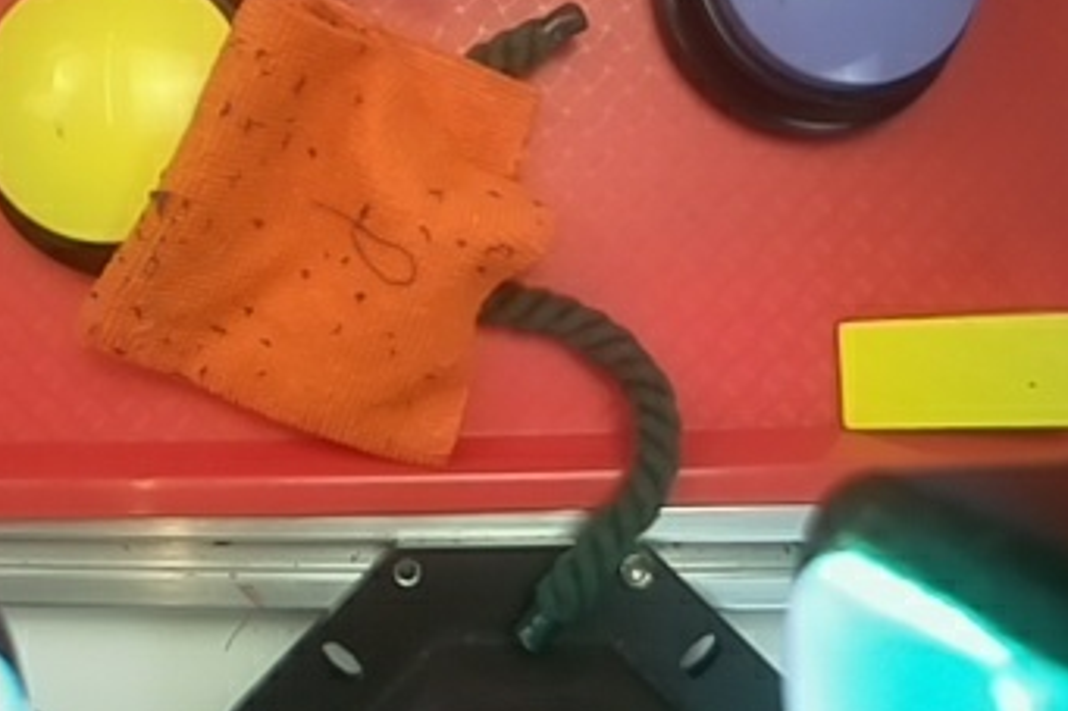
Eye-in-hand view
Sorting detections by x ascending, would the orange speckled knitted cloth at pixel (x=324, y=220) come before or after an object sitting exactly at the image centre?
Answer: before
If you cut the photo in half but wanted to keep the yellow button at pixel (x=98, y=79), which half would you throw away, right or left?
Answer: right
